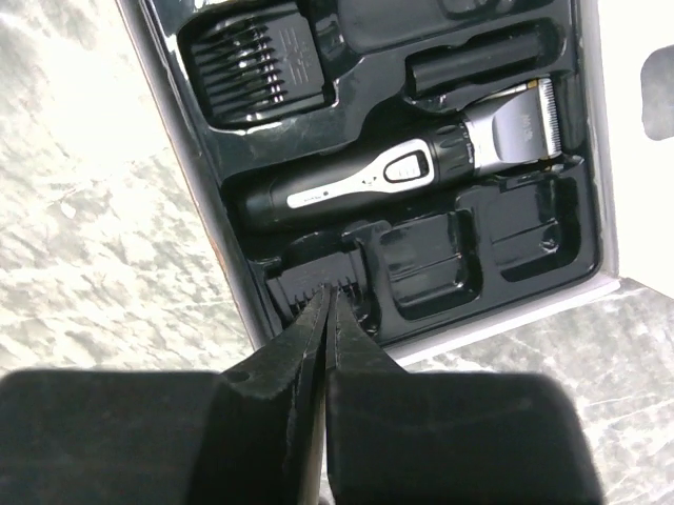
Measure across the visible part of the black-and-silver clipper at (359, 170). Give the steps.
Real span: about 17.6 cm
Edge pixels: (241, 203), (557, 115)
Span in the image = sqrt((557 - 241)^2 + (203 - 115)^2) = 328 px
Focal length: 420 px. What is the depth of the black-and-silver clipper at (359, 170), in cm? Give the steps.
Distance = focal length * real span / span in the image = 420 * 17.6 / 328 = 22.5 cm
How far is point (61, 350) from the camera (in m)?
0.26
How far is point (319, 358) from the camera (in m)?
0.09
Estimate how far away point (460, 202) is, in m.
0.22
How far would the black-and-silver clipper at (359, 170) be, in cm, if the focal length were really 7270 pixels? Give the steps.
Distance = focal length * real span / span in the image = 7270 * 17.6 / 328 = 390.1 cm
